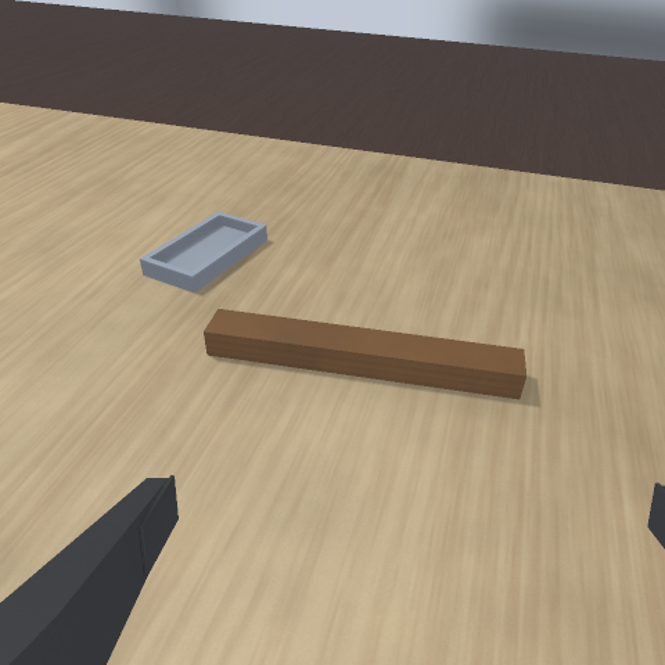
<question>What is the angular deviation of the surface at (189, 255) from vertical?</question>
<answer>roughly 89 degrees</answer>
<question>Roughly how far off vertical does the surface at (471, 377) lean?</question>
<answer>roughly 0 degrees</answer>
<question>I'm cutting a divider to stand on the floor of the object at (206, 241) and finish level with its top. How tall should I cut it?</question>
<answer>roughly 0.8 centimeters</answer>
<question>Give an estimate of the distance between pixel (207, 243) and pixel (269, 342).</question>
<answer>roughly 13.7 centimeters</answer>
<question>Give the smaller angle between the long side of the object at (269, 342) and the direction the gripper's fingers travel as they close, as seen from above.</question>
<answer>roughly 8 degrees</answer>
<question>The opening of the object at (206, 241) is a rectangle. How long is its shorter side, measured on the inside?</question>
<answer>roughly 3.4 centimeters</answer>
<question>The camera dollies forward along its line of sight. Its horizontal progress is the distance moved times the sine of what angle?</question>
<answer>roughly 52 degrees</answer>
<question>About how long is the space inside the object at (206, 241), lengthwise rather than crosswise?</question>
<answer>roughly 7.2 centimeters</answer>
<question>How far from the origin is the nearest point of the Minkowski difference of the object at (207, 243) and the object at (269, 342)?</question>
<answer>roughly 4.5 centimeters</answer>
